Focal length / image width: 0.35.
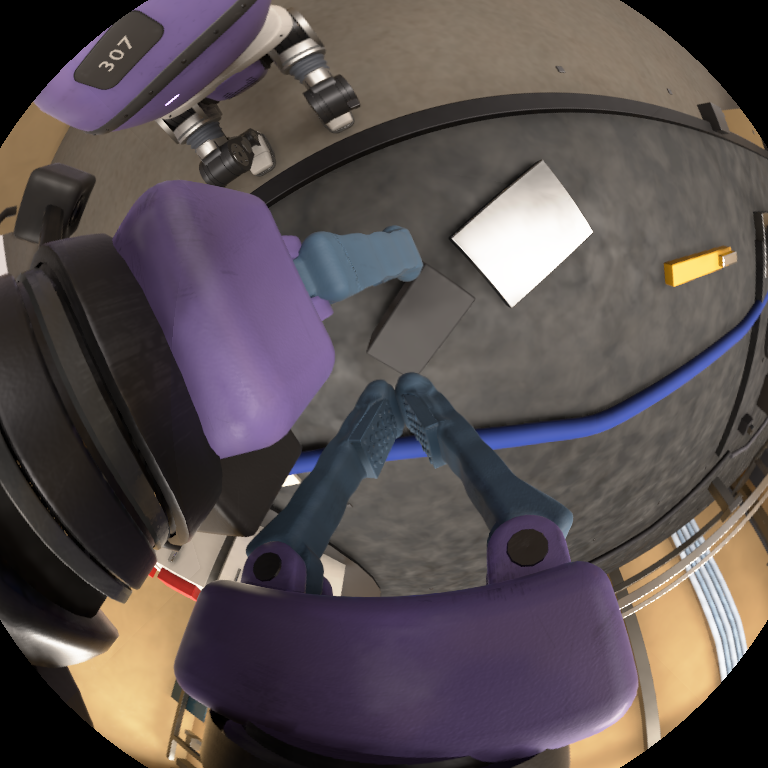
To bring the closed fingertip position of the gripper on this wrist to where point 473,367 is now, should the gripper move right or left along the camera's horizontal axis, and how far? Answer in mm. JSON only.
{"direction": "right", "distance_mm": 89}

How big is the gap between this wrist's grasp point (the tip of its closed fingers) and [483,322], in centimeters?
16.9

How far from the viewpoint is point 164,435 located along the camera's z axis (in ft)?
0.09

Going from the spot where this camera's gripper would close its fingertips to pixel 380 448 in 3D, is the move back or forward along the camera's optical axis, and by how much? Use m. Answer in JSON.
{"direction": "back", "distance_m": 0.024}

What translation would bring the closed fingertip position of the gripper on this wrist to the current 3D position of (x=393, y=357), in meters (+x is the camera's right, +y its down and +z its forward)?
(0.000, -0.030, 0.093)

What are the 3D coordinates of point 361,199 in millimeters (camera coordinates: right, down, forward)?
(-20, -168, 207)

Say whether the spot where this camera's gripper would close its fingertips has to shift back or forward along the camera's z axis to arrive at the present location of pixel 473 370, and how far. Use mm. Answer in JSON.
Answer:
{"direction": "forward", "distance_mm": 149}

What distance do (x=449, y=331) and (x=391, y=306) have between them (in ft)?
0.19

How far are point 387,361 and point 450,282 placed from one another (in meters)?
0.08

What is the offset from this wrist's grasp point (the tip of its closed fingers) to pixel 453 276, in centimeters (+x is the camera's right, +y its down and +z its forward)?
(5.8, -11.0, 10.3)

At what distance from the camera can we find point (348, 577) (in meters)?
0.56

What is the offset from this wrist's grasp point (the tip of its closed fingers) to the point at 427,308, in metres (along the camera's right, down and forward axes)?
(0.026, -0.067, 0.071)

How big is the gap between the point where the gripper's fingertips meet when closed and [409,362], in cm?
9.9

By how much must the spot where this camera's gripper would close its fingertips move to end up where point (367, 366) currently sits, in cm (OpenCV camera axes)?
(-2.6, -2.7, 15.4)

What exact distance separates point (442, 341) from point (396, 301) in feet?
0.17

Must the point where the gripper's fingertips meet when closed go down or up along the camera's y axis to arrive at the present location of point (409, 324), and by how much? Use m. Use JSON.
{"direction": "up", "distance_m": 0.056}

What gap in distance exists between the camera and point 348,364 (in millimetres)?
289

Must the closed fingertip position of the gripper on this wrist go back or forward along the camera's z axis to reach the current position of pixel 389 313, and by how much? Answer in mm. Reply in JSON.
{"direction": "forward", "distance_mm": 85}

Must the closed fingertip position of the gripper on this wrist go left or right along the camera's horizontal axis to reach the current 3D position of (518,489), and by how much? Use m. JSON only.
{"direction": "right", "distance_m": 0.027}

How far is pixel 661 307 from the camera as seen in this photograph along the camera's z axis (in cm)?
21.7
